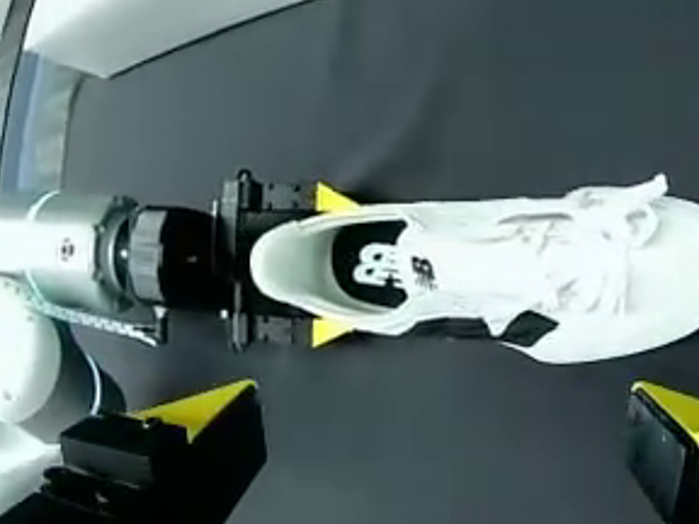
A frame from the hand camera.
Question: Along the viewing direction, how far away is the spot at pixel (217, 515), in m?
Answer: 0.090 meters

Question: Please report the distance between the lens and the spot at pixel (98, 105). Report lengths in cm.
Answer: 62.9 centimeters

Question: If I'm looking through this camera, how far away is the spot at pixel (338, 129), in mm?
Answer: 418 millimeters

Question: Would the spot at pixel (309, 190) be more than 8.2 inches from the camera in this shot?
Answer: Yes

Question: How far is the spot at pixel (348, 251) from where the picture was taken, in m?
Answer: 0.366 meters

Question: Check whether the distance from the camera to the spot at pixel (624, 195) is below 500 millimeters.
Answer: Yes

